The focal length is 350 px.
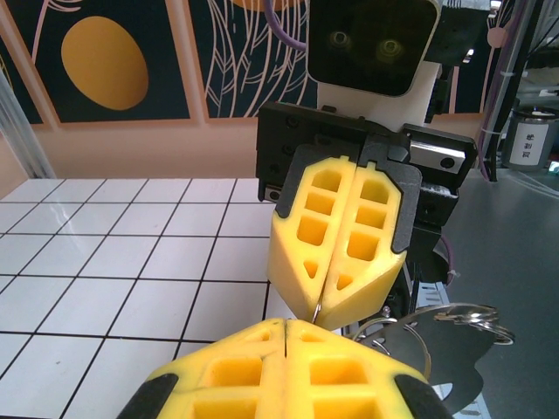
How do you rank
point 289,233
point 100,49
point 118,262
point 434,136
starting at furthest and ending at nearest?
1. point 100,49
2. point 118,262
3. point 434,136
4. point 289,233

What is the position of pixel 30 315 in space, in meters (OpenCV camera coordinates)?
(-0.343, 0.144, 0.473)

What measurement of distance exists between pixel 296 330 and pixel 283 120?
0.346 ft

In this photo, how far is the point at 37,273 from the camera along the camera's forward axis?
0.54 m

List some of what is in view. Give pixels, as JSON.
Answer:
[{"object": "rings", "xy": [458, 316]}]

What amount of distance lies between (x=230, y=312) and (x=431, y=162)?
0.36 meters

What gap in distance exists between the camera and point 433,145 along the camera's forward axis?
0.16m

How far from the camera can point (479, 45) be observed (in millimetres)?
610

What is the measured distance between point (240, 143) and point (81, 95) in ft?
1.17

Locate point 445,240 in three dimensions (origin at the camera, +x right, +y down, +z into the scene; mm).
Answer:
(252, 44, 518)

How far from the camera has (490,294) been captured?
1.497 feet

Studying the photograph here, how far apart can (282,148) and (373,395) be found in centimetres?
13.0

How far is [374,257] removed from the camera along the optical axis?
0.399ft

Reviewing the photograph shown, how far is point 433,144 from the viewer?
0.16 meters

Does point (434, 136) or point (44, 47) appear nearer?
point (434, 136)

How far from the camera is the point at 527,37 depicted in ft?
1.83

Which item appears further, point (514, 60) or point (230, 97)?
point (230, 97)

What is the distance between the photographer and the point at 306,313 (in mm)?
116
